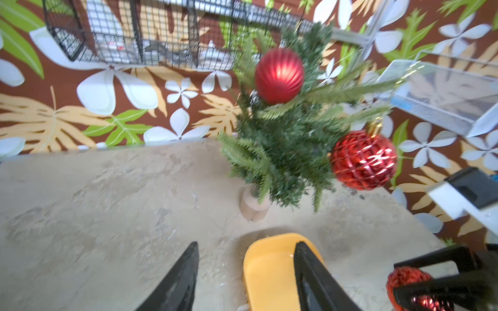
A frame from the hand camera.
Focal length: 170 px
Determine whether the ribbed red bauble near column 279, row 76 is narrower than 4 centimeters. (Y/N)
N
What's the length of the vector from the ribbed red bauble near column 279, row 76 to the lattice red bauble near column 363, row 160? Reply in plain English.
The distance from the ribbed red bauble near column 279, row 76 to the lattice red bauble near column 363, row 160 is 11.1 centimeters.
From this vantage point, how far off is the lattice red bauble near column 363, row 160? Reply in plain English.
Measured from the camera, the lattice red bauble near column 363, row 160 is 15.6 centimeters away.
